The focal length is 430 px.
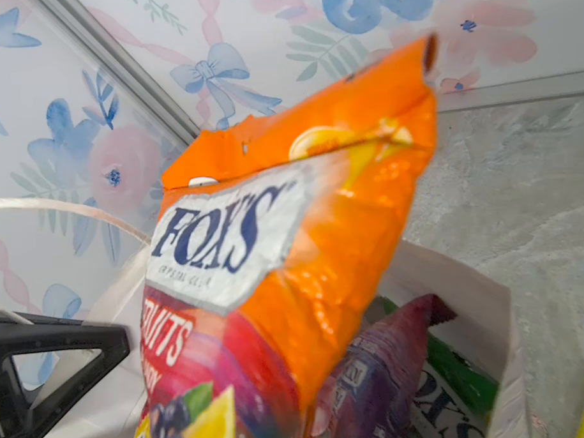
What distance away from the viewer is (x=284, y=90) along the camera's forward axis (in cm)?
61.5

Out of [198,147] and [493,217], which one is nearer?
[198,147]

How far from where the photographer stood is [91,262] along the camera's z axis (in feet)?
2.054

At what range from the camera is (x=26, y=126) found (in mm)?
548

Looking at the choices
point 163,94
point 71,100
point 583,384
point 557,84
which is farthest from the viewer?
point 163,94

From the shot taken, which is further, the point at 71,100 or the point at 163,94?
the point at 163,94

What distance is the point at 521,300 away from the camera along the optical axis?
0.373 metres

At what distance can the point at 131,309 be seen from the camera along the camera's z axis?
0.217 meters

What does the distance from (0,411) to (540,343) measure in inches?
14.21

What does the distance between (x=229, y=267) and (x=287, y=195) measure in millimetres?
17

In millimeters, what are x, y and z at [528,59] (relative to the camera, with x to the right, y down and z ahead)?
(212, -136, 475)

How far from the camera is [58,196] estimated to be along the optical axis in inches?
22.99

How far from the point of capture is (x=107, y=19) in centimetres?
59.7

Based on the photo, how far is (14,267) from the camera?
0.528 m

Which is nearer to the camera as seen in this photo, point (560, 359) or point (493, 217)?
point (560, 359)

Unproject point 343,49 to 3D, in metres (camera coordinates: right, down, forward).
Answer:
(0.050, -0.176, 0.526)

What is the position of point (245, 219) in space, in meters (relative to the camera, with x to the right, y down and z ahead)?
(-0.010, 0.000, 0.087)

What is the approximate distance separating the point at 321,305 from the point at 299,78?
1.779ft

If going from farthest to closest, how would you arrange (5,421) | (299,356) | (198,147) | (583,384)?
(583,384) > (5,421) > (198,147) > (299,356)

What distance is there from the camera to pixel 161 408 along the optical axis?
0.244 feet

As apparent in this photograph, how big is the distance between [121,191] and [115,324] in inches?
19.76

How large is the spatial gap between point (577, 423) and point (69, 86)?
0.663 metres

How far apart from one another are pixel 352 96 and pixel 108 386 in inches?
8.04
